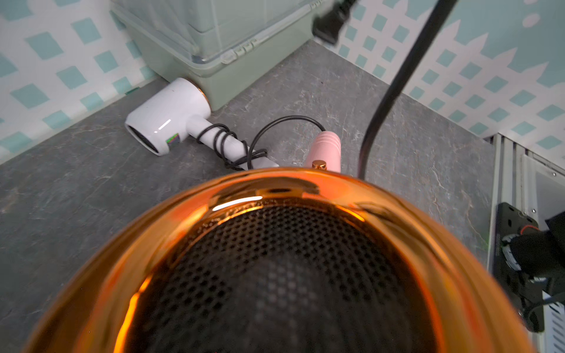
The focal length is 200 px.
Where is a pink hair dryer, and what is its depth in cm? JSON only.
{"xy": [324, 145], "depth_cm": 18.4}
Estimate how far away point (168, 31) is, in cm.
28.3
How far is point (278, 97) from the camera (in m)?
0.45
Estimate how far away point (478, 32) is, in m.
0.42
